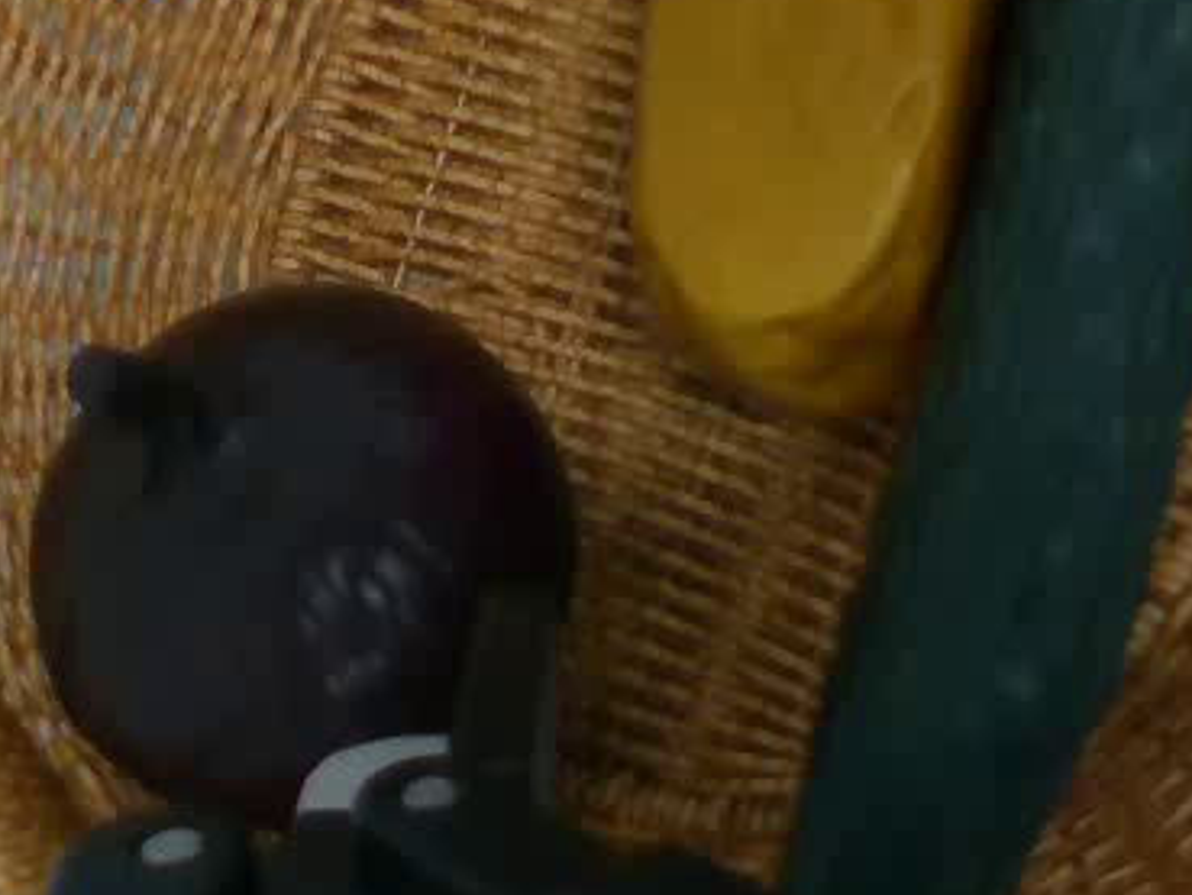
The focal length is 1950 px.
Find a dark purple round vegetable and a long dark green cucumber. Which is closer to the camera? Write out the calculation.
Dark purple round vegetable: pixel (292, 544), depth ≈ 26.6 cm
Long dark green cucumber: pixel (1099, 289), depth ≈ 24.1 cm
Comparison: 24.1 < 26.6
Answer: long dark green cucumber
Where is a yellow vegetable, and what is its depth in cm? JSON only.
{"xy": [815, 92], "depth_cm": 26.4}
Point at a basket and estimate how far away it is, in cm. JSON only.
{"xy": [172, 27], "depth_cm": 33.8}
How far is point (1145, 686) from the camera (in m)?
0.293
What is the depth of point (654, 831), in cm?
31.3
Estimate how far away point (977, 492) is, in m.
0.242
